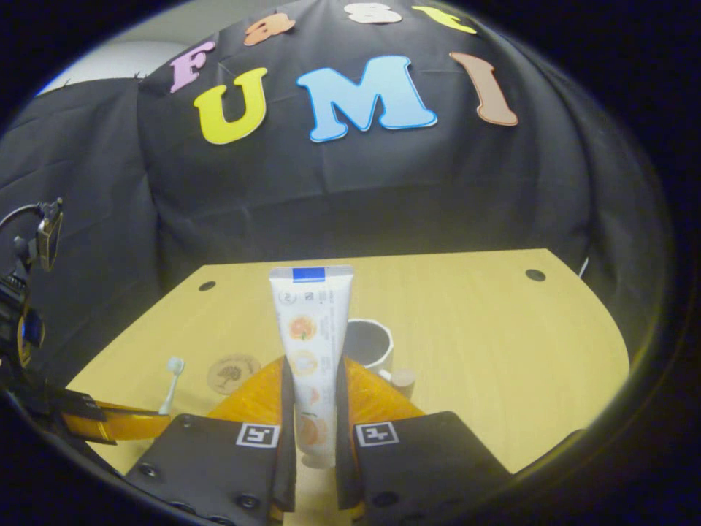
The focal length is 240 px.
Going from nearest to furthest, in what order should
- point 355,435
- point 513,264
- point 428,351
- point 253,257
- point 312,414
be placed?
point 355,435
point 312,414
point 428,351
point 513,264
point 253,257

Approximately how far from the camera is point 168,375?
259 millimetres

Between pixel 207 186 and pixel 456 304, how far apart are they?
87.3cm

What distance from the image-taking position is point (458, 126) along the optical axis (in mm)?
453

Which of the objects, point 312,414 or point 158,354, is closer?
point 312,414

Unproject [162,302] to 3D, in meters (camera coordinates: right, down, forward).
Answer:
(-0.524, 0.127, 0.495)

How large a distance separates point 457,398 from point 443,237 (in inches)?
18.92

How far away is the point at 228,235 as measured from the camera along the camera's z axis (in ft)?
2.526

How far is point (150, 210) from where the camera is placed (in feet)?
2.440

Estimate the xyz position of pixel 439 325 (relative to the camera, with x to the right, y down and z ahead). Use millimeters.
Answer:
(147, 111, 347)

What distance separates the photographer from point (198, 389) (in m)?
0.245

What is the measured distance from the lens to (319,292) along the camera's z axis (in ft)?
0.371

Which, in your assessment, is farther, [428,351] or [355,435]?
[428,351]

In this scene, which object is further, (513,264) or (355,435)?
(513,264)

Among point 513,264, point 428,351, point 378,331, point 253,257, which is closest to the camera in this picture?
point 378,331

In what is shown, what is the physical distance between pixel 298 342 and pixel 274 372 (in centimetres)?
2.7

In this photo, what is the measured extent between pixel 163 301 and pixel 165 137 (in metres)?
0.806

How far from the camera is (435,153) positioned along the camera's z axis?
509mm

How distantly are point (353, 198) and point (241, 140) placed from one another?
0.430 metres

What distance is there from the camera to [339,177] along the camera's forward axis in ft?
1.971

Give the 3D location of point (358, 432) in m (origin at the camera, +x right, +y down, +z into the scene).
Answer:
(0.006, 0.066, 0.061)

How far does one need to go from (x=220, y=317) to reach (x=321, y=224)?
40.4 centimetres

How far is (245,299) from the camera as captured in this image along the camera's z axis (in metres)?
0.491
